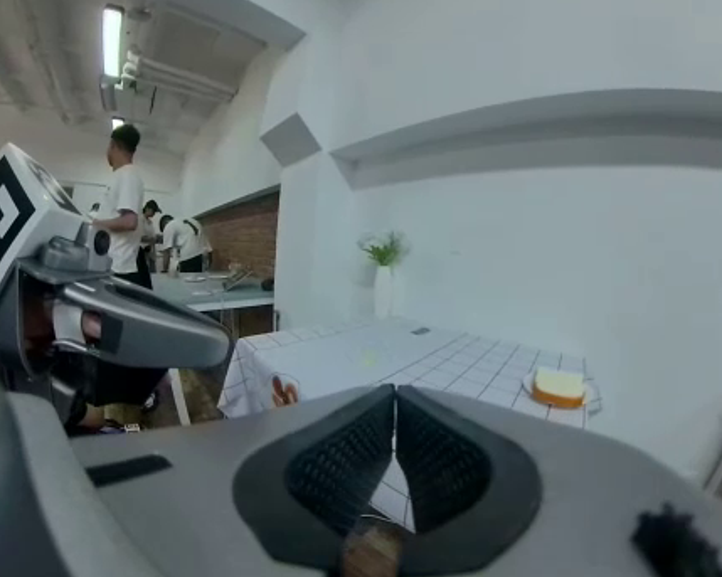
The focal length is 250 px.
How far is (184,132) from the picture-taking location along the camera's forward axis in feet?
12.326

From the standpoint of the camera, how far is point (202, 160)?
3190mm

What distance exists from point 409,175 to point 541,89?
581 mm

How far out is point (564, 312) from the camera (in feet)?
2.050

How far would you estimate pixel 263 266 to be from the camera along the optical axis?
6.512 ft

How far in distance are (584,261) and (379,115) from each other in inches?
35.16

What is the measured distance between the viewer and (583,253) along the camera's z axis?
0.565 meters

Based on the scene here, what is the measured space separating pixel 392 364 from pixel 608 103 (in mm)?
914

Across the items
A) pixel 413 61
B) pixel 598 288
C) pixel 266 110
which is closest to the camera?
pixel 598 288

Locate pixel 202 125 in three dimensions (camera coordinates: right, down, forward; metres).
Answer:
(-2.801, -2.662, 3.523)

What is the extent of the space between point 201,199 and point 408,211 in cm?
330.7

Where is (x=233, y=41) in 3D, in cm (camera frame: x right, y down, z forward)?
(-146.3, -250.9, 183.4)

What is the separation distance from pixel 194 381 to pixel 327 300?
5.043 ft

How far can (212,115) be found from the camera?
3.052 metres

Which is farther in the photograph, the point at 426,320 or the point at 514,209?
the point at 426,320

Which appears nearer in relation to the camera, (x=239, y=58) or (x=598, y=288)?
(x=598, y=288)

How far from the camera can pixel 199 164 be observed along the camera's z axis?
3.363 meters

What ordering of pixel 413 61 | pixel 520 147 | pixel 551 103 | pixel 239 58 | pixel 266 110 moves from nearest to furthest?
pixel 551 103 < pixel 520 147 < pixel 413 61 < pixel 266 110 < pixel 239 58

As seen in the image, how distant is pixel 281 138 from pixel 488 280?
1.165m

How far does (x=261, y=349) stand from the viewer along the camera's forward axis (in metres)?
0.682

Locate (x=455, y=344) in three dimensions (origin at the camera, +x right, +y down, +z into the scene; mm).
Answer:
(289, 178, 754)

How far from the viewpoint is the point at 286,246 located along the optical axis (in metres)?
1.316

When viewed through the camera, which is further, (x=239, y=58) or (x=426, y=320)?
(x=239, y=58)
